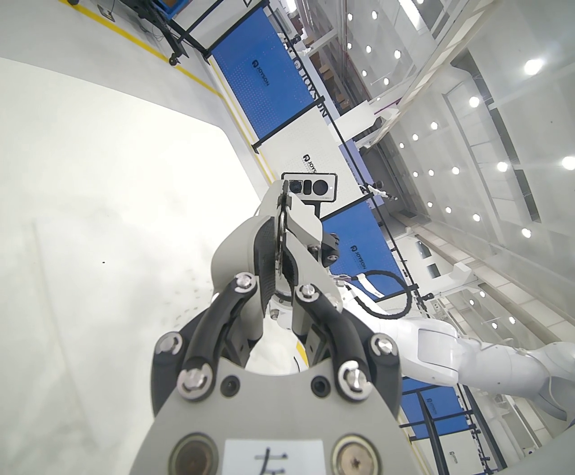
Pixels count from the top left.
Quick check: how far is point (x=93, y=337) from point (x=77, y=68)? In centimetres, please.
It's about 161.1 centimetres.

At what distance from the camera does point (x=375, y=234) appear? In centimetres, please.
It's roughly 305.2 centimetres from the lens.

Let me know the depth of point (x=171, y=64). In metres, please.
Maybe 1.928 metres.

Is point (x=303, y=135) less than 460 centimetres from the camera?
Yes

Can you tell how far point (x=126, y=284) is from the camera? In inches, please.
It's 8.7 inches away.

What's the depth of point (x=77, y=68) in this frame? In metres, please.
I'd estimate 1.038 metres.

